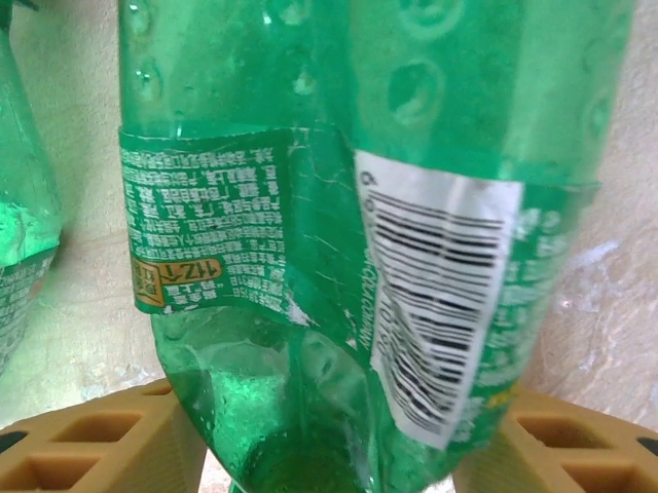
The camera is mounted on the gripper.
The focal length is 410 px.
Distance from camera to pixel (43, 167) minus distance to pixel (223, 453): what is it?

roughly 20 millimeters

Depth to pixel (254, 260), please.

roughly 68 millimeters

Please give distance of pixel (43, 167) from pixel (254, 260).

roughly 62 millimeters

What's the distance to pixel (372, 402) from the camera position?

roughly 66 millimeters

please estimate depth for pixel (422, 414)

roughly 58 millimeters

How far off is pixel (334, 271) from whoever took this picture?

roughly 65 millimeters

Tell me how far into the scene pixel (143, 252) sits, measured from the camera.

roughly 66 millimeters

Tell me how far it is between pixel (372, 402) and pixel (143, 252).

roughly 45 millimeters

